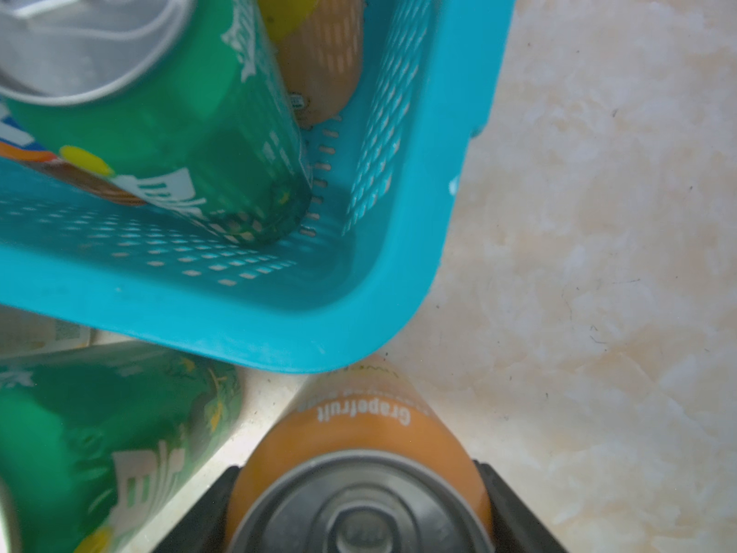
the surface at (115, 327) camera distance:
7 cm
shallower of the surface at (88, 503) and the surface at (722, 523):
the surface at (88, 503)
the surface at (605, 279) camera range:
18 cm
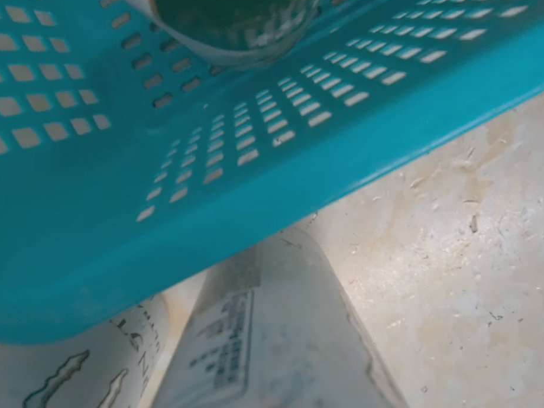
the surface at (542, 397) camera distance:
22 cm
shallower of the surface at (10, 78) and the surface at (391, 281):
the surface at (10, 78)
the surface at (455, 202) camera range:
20 cm
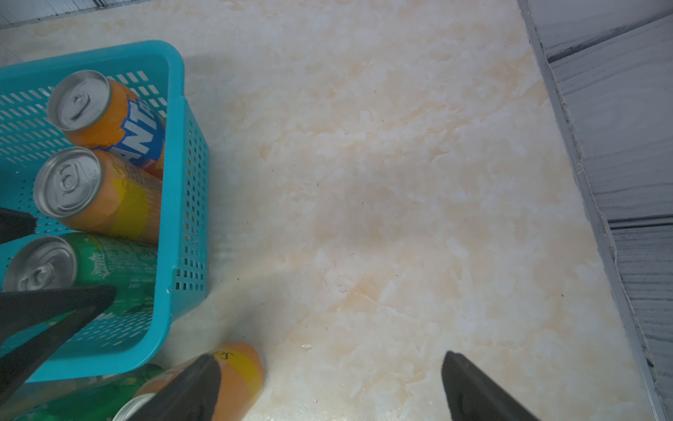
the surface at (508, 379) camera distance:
23 cm
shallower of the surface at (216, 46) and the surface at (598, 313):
the surface at (598, 313)
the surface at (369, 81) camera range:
30 cm
